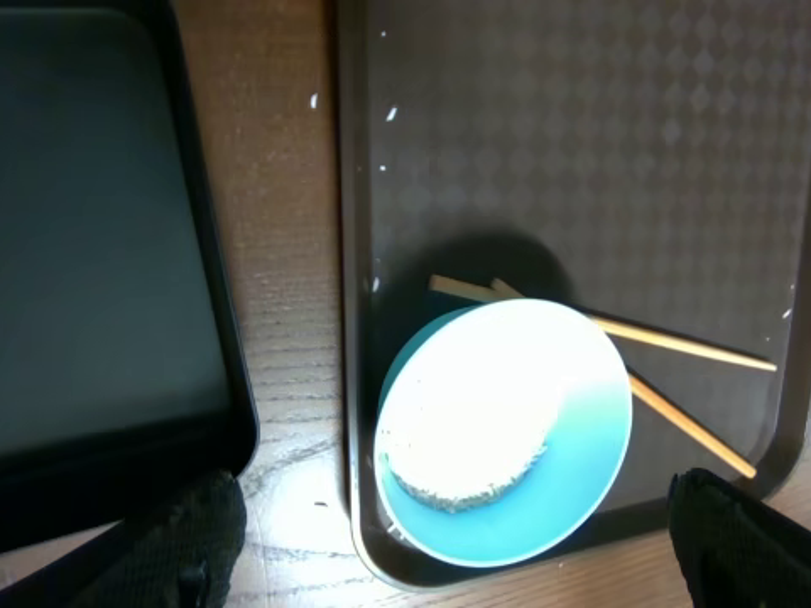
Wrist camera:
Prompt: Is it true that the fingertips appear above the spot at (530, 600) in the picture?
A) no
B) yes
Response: B

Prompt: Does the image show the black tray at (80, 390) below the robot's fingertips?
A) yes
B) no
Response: B

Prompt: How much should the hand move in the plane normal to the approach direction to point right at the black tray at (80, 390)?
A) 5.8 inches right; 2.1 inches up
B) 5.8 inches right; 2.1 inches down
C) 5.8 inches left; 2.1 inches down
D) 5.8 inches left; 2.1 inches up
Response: C

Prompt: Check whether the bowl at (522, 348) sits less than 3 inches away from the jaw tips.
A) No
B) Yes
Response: A

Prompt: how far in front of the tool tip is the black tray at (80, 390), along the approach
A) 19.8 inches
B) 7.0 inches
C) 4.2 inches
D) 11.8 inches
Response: C

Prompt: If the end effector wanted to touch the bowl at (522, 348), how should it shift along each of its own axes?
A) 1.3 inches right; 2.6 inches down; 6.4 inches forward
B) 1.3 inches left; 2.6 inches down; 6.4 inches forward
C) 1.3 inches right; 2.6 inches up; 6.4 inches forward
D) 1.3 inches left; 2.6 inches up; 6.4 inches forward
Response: A

